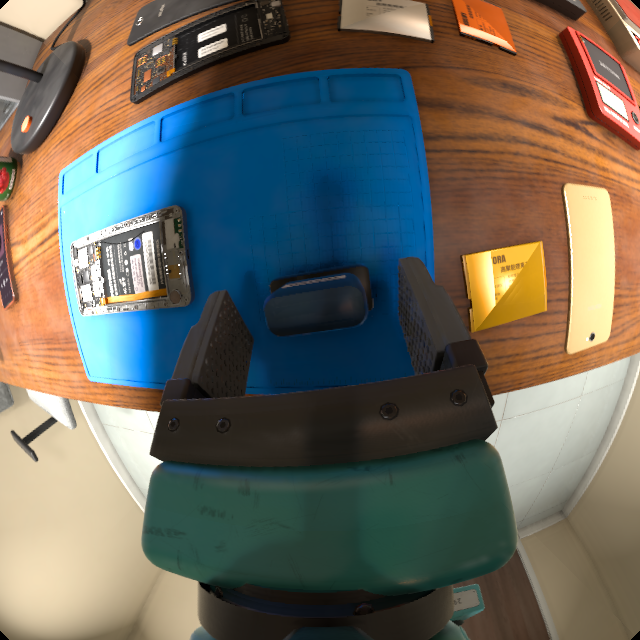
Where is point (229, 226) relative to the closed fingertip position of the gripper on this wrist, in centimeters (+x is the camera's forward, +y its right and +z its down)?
(3.8, -6.0, -5.6)

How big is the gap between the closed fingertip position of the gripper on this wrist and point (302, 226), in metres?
0.063

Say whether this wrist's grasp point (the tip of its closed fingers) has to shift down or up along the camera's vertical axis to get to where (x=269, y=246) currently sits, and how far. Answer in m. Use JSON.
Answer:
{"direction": "up", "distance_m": 0.040}

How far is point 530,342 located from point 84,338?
0.426m

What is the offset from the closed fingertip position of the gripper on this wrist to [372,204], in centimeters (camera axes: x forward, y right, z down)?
(2.7, 3.5, -6.5)

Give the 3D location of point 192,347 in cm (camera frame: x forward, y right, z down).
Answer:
(9.8, -5.0, 1.1)

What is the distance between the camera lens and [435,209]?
0.157 metres

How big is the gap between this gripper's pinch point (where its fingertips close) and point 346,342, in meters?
0.062

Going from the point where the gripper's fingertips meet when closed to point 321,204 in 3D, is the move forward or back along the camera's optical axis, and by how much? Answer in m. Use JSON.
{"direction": "forward", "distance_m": 0.030}

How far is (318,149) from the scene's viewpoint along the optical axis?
0.151 m

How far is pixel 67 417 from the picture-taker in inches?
27.17

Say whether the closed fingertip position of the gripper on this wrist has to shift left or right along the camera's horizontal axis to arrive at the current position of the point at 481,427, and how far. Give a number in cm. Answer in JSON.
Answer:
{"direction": "right", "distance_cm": 3.9}

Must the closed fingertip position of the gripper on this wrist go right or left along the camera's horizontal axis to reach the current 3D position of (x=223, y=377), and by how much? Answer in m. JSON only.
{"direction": "left", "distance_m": 0.039}

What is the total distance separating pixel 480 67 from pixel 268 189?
20.3 cm

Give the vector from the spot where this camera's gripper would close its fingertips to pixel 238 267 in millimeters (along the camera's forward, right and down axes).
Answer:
(46, -55, -28)

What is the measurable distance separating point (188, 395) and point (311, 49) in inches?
9.32

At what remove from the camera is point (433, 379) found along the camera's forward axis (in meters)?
0.063

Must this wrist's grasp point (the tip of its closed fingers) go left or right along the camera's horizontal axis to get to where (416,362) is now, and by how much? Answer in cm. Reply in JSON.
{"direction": "right", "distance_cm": 4.2}

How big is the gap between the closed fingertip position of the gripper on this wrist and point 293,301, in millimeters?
18

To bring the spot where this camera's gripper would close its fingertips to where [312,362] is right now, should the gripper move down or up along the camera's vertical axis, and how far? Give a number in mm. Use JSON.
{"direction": "down", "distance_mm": 39}
